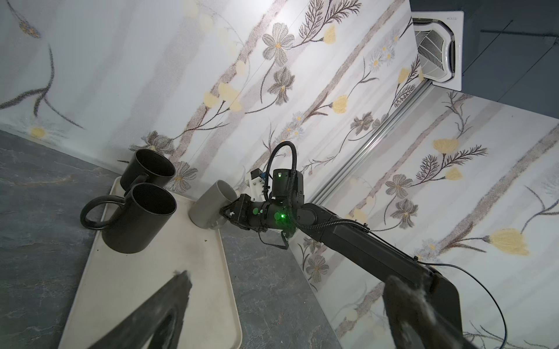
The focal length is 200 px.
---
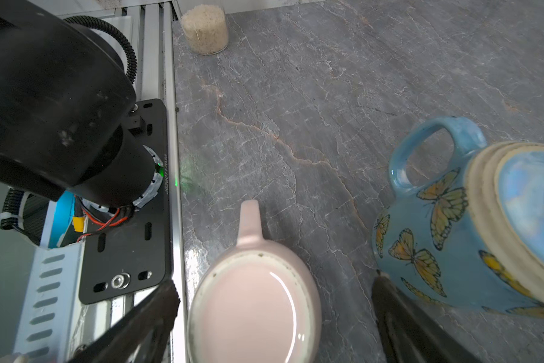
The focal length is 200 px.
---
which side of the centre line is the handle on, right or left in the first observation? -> left
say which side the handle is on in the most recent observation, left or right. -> right
